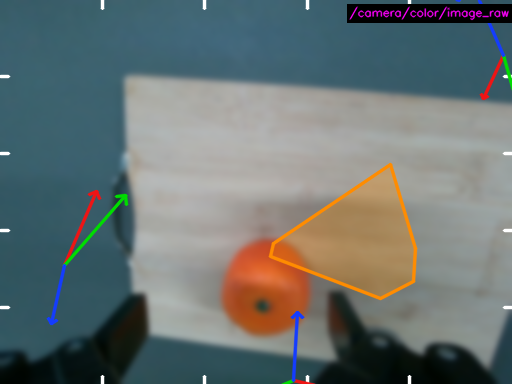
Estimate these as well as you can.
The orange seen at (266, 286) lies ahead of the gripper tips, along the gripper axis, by 5.4 centimetres.
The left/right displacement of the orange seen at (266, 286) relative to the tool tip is 1.6 centimetres right.
